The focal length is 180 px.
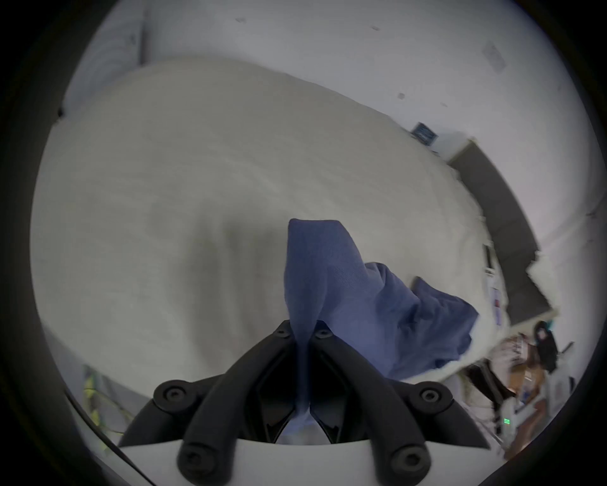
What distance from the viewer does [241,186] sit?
0.240 metres

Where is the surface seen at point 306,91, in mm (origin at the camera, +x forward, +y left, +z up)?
(527, -10, 581)

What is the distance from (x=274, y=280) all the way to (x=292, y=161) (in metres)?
0.213

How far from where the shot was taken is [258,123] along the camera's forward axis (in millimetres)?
316

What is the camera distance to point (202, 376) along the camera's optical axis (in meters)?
0.131

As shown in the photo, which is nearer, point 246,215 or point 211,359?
point 211,359

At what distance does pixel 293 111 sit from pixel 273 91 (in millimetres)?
143

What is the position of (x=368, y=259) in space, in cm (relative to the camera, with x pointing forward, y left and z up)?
(27.3, -10.3, -2.6)

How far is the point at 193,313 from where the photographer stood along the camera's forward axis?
0.513 feet

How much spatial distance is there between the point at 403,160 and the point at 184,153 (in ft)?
2.109

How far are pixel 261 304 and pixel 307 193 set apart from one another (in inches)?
7.13

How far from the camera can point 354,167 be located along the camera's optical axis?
0.368 m

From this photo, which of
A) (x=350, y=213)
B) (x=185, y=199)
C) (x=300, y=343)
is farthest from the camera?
(x=350, y=213)

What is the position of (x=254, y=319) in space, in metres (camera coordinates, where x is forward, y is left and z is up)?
(0.179, 0.053, -0.082)

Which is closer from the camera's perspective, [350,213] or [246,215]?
[246,215]

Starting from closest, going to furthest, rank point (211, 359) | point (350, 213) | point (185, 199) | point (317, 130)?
1. point (211, 359)
2. point (185, 199)
3. point (350, 213)
4. point (317, 130)

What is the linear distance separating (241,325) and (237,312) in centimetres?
1.5

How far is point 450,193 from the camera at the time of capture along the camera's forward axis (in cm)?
60.0

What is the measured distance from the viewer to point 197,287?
0.169m

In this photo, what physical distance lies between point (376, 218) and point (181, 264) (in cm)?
32.3

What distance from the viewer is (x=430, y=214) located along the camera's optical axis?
43.3 cm

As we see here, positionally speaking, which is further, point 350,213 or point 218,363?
point 350,213

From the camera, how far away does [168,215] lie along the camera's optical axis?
18.4 centimetres
